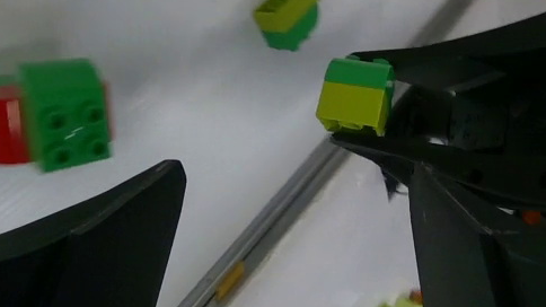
[request] To separate the green lego at pixel (65, 108) from the yellow-green brick at pixel (349, 107) by inserting the gripper between them, on which side of the yellow-green brick at pixel (349, 107) does it enter in the image, right or left?
[reply] left
[request] If one person said the green lego at pixel (65, 108) is left of the yellow-green brick at pixel (349, 107) and another said the yellow-green brick at pixel (349, 107) is left of the green lego at pixel (65, 108), which claim would be wrong, the second claim or the first claim?
[reply] the second claim
